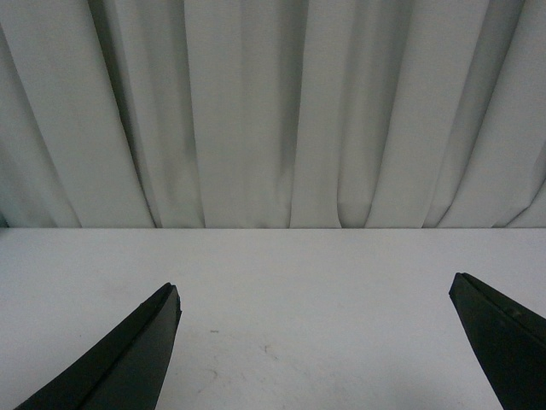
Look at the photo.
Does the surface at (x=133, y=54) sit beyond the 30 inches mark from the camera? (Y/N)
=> N
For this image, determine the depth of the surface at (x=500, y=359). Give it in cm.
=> 8.1
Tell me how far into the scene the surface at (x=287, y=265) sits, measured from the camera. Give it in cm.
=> 50.8
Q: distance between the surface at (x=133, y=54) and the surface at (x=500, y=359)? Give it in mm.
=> 454
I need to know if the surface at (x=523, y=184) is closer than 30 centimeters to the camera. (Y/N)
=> N
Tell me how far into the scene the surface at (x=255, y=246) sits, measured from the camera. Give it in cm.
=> 54.8
